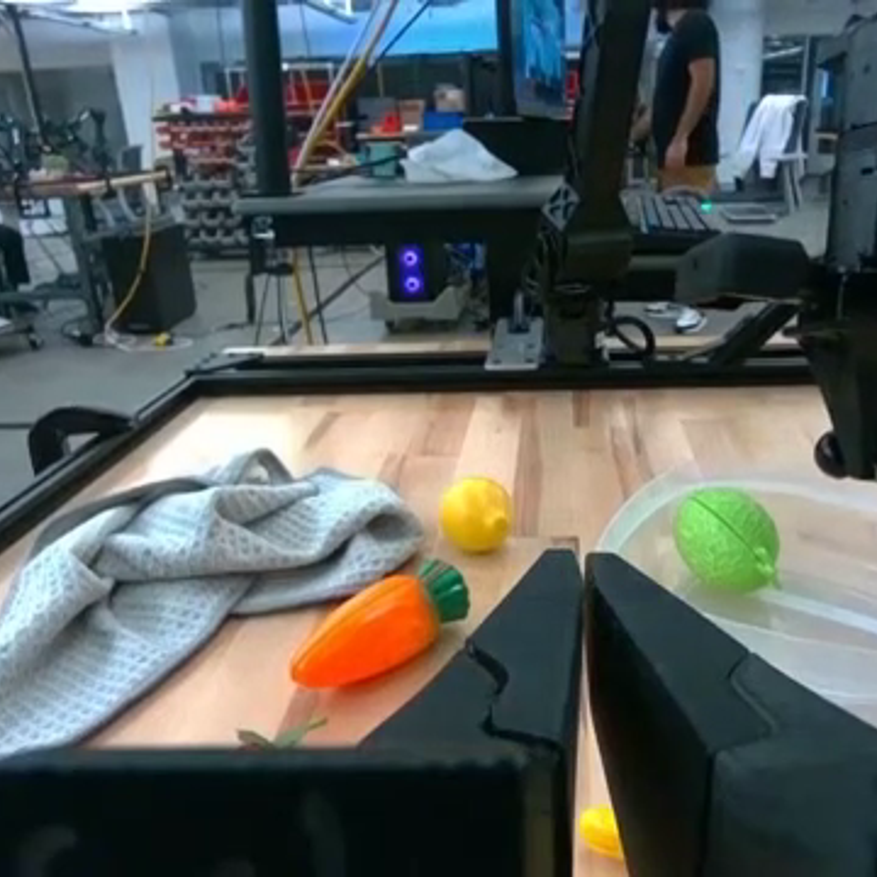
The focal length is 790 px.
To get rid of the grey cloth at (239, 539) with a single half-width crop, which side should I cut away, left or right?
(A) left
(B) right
A
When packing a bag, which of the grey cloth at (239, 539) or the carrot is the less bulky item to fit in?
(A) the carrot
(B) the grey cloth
A
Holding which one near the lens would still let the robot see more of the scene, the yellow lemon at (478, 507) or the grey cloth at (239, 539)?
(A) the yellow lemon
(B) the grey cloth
A
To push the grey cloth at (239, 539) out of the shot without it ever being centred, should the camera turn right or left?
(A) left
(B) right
B
